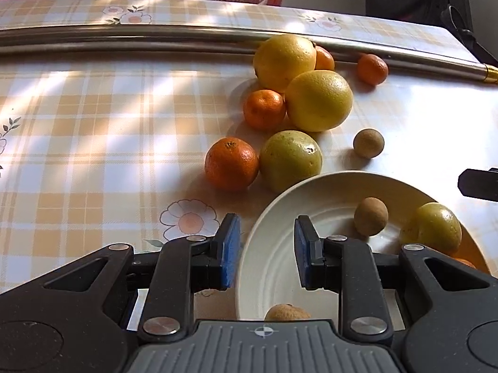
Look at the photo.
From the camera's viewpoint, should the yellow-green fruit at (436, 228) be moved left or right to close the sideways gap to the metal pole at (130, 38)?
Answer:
left
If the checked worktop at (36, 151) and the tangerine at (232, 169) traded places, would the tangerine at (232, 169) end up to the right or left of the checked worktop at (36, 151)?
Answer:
left
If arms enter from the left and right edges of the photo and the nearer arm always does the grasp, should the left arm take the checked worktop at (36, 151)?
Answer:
yes
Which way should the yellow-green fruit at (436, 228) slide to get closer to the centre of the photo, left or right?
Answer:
left
